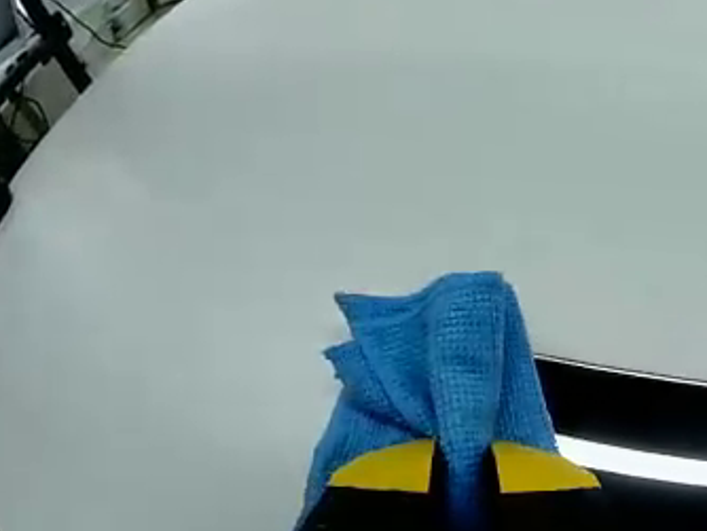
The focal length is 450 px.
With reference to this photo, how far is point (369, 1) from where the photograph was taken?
342 millimetres

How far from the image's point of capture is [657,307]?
131mm

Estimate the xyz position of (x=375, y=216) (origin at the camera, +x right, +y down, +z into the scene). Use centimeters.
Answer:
(1.0, -2.2, 19.8)

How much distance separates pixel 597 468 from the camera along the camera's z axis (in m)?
0.110

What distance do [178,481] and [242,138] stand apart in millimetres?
202

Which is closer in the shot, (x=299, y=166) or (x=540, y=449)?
(x=540, y=449)

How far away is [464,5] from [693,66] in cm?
17.5

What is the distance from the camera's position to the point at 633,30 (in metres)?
0.218

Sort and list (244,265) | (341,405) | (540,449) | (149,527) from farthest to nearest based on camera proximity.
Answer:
(244,265)
(149,527)
(341,405)
(540,449)

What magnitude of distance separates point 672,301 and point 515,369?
75mm

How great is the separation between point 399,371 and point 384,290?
2.38 inches

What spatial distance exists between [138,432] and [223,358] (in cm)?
5.8

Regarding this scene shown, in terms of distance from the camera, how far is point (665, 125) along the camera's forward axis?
0.170m

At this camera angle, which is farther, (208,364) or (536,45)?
(536,45)

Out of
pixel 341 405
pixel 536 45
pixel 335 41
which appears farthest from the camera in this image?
pixel 335 41

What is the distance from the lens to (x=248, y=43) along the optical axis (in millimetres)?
368

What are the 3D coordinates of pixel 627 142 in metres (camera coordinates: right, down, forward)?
(0.126, -0.058, 0.173)

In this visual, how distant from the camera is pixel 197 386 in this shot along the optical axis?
0.595ft

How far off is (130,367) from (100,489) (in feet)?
0.213

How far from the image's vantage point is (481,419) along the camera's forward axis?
99 millimetres

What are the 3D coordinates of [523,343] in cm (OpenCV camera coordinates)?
(4.5, 2.2, 11.3)

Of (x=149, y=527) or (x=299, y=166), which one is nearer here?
(x=149, y=527)

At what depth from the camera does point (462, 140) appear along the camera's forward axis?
8.13 inches
